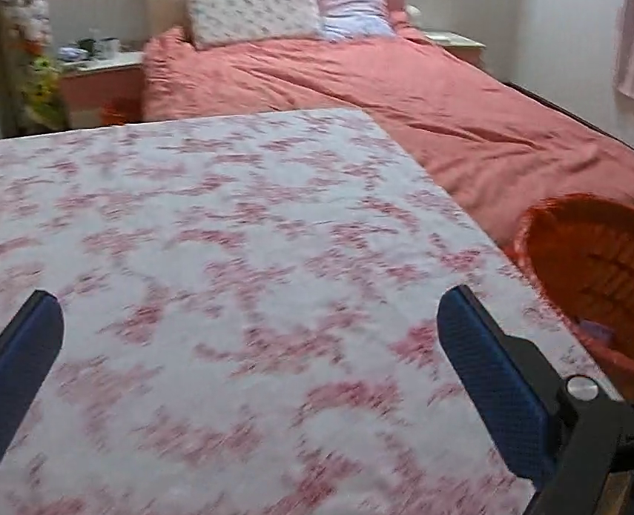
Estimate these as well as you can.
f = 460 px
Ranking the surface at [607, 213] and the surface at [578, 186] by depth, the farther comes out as the surface at [578, 186].
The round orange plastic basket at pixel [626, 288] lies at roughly 0.49 m from the camera.
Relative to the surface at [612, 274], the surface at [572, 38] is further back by 1.94 m.
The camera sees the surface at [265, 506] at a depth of 0.21 m.
